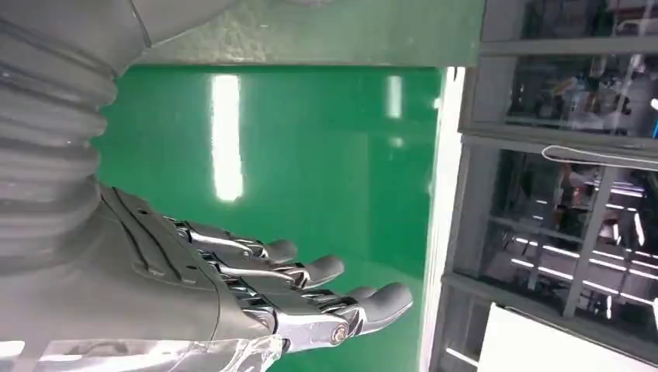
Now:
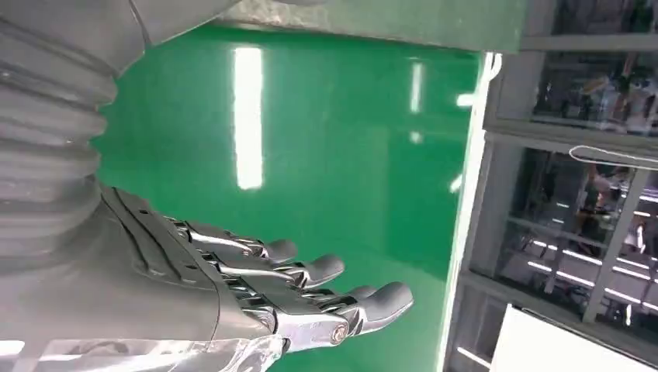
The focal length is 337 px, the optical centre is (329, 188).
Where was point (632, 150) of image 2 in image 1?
[602, 149]
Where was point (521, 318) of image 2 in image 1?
[505, 316]
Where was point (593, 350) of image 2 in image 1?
[575, 344]
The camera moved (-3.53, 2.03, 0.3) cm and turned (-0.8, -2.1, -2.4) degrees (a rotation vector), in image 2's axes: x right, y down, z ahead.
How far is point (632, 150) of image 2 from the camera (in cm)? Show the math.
In image 1: (602, 149)
Lens distortion: small
Corrected for the turn = (602, 149) rotated by (0.8, 2.1, 2.4) degrees = (625, 155)
Shift in x = 625 - 632 = -7 px, too small to triangulate
Estimated depth ~ 170.3 cm
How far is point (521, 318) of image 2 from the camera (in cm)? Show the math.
In image 1: (505, 316)
Lens distortion: small
Corrected for the turn = (505, 316) rotated by (0.8, 2.1, 2.4) degrees = (514, 321)
Shift in x = 514 - 521 = -7 px, too small to triangulate
Estimated depth ~ 207.2 cm
